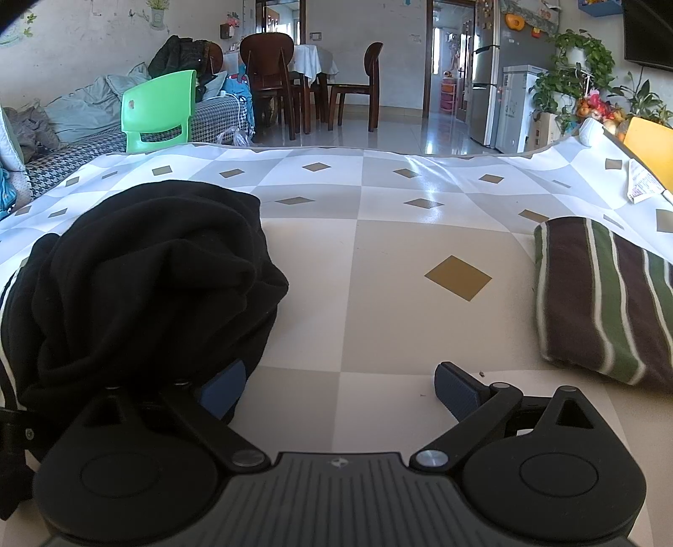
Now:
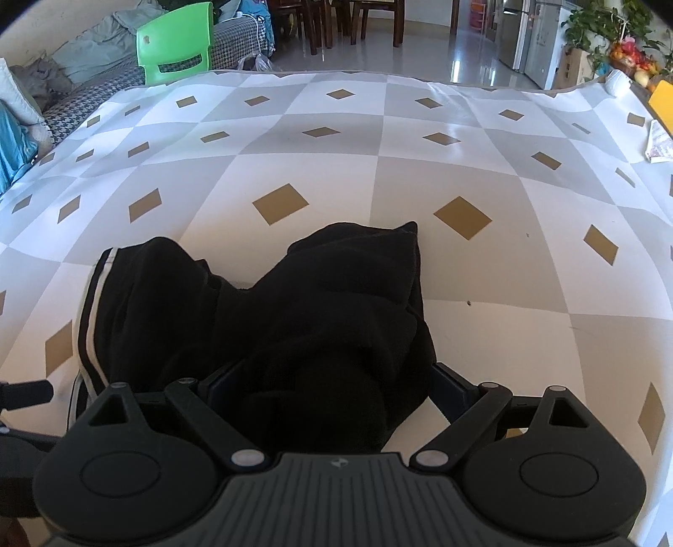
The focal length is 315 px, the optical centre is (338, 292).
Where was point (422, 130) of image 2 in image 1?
[403, 197]
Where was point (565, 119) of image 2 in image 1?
[544, 177]
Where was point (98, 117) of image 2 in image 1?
[77, 178]
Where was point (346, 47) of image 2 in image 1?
[323, 133]
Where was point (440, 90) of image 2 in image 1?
[417, 161]
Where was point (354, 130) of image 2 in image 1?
[330, 199]
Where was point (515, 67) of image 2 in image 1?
[487, 143]
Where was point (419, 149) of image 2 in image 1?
[401, 213]
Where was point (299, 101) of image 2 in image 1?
[274, 173]
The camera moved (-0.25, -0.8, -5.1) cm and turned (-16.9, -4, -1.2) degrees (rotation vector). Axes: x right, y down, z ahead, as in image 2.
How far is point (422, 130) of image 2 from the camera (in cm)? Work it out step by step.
In image 1: (403, 197)
Lens distortion: too large to triangulate
Estimated depth ≈ 40.6 cm
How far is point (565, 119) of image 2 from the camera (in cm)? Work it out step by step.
In image 1: (544, 177)
Lens distortion: too large to triangulate
Estimated depth ≈ 45.4 cm
